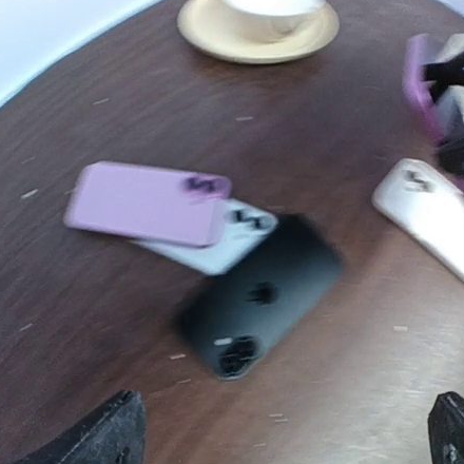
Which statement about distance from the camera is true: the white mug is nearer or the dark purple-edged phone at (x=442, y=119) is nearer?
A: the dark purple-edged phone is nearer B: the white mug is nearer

A

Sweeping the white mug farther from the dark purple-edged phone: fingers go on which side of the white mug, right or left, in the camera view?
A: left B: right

B

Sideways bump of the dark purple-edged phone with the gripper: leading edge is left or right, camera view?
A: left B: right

B

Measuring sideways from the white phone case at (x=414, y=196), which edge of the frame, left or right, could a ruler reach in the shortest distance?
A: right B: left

A

